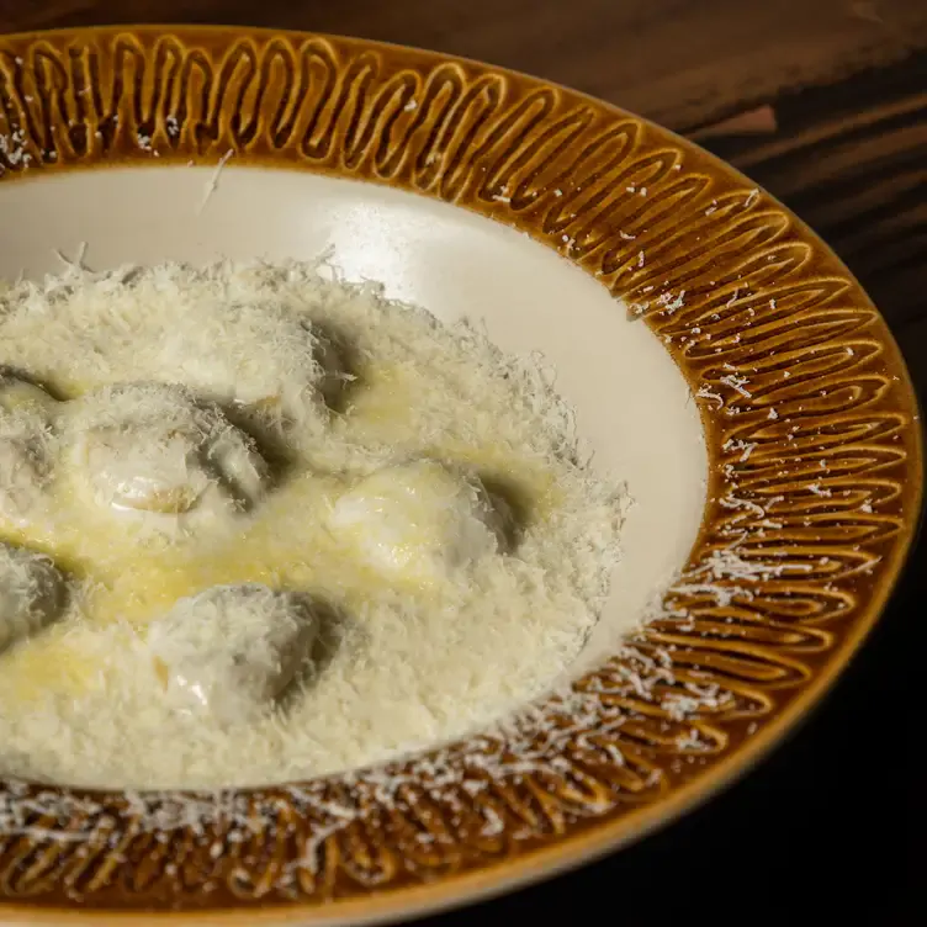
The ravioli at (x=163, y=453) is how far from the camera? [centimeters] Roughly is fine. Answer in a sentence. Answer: Relative to the camera, the ravioli at (x=163, y=453) sits at a depth of 31 cm.
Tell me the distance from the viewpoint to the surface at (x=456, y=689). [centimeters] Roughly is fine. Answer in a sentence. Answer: The distance from the camera to the surface at (x=456, y=689) comes out to 29 cm.
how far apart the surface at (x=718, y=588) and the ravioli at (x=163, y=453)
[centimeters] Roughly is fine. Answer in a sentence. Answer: The distance of the surface at (x=718, y=588) from the ravioli at (x=163, y=453) is about 10 cm.
